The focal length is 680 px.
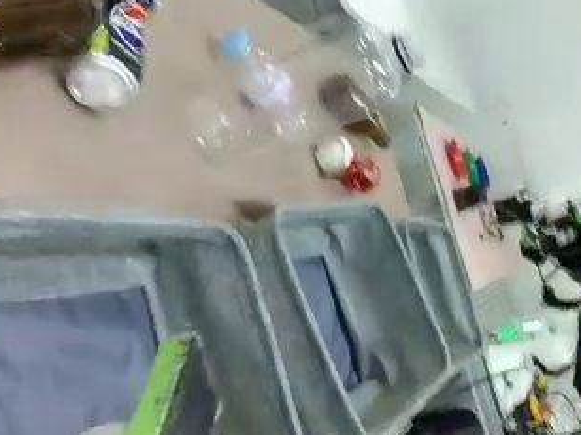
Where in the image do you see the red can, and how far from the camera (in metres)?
(357, 168), 0.946 metres

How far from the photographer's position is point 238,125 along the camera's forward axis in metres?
0.743

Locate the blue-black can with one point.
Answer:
[116, 36]

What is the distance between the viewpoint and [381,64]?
58.2 centimetres

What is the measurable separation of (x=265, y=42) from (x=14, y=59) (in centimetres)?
48.5

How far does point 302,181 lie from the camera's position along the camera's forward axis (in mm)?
854

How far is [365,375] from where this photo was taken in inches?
31.84

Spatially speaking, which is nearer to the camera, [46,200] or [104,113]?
[46,200]

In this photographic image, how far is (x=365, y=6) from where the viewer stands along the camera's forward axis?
150.4 centimetres

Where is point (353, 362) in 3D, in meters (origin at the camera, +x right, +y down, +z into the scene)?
(0.074, 0.176, 0.811)

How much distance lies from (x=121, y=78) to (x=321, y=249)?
387 mm

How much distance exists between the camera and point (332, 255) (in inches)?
32.55

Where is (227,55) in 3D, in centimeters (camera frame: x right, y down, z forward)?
(-7.2, -17.9, 74.6)

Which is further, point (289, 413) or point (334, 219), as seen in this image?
point (334, 219)

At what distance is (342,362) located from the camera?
783 millimetres

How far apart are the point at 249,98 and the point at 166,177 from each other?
0.723 ft

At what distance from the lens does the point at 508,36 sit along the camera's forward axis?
3157mm

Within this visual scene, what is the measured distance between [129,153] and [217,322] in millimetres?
158
